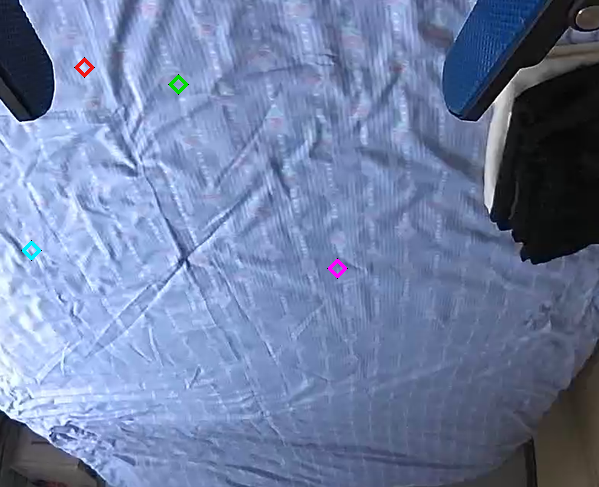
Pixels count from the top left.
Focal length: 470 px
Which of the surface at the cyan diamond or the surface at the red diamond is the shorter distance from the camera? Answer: The surface at the red diamond.
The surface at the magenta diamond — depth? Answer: 73.2 cm.
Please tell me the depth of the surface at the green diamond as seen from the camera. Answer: 50.1 cm.
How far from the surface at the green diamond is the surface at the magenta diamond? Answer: 37.0 cm.
